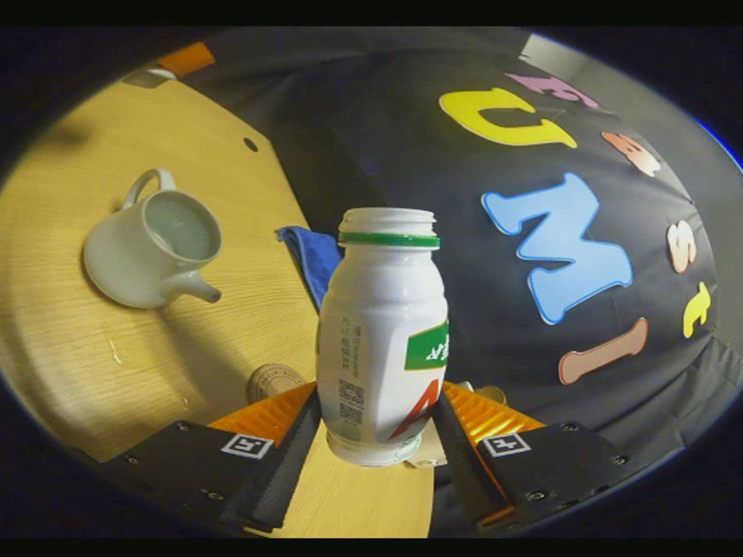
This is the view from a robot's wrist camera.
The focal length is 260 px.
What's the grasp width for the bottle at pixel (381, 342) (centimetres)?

approximately 5.4 cm

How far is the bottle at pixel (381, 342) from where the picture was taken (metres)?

approximately 0.092 m

